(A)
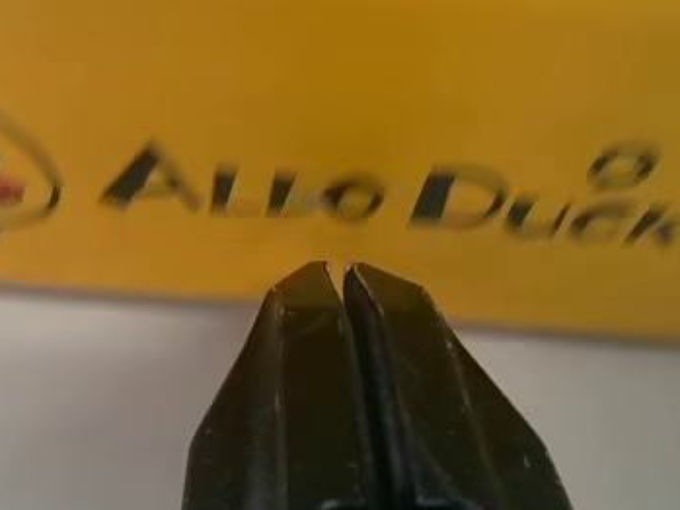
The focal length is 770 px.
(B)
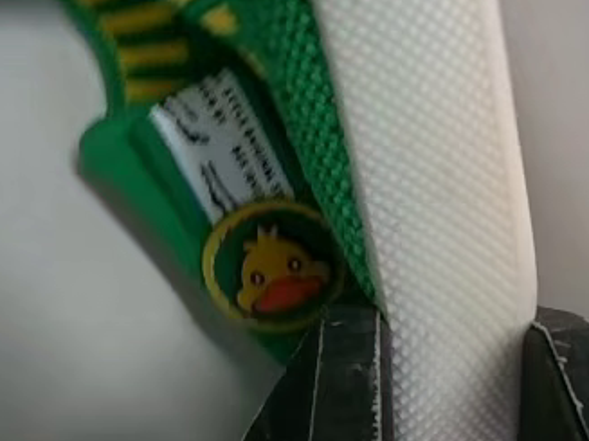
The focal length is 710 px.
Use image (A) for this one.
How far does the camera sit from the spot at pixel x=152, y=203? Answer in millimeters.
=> 92 mm.
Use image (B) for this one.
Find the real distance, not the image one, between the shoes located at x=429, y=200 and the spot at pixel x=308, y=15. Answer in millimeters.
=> 24 mm.
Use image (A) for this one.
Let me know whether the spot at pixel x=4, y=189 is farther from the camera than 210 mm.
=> No.
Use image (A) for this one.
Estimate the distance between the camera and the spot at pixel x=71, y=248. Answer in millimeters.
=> 98 mm.
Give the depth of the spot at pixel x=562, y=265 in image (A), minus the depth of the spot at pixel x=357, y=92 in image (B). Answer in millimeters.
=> 25 mm.
